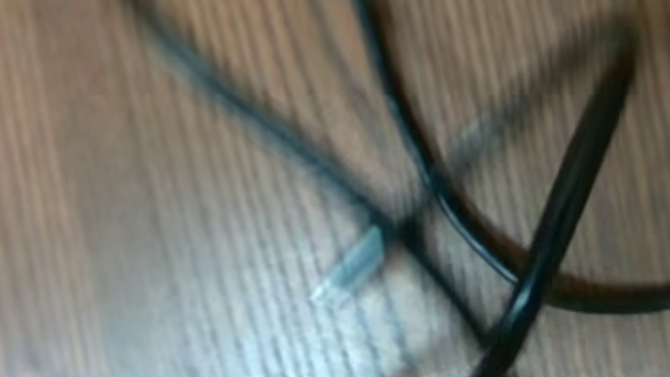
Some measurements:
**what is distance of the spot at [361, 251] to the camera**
19.8 cm

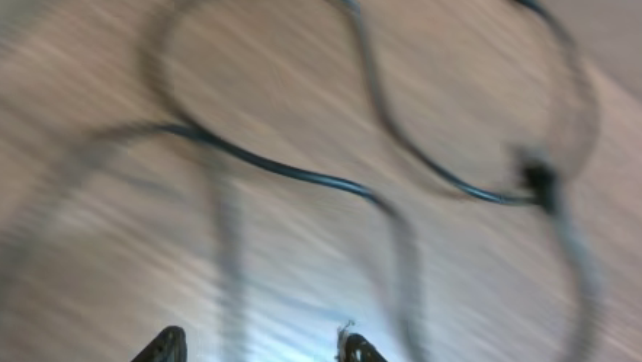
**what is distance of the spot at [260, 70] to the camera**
25.3 cm

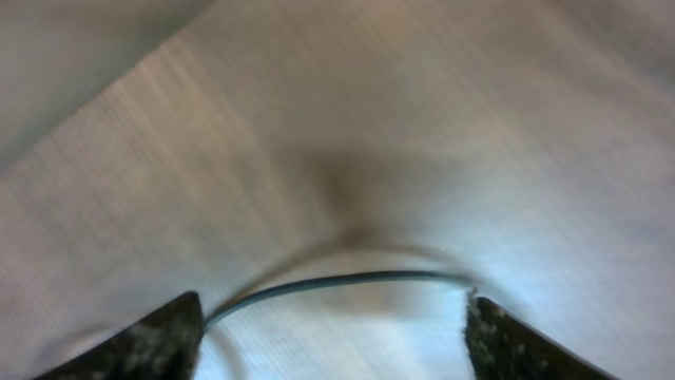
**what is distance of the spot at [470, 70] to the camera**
15.6 cm

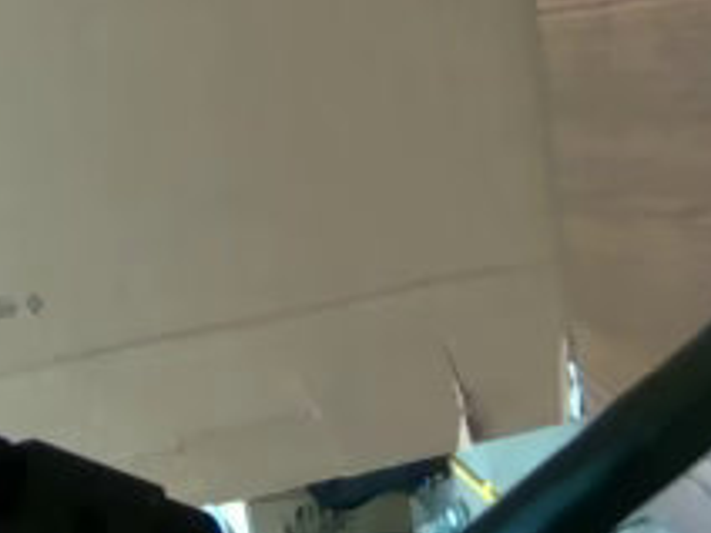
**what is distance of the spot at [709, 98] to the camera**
71.6 cm

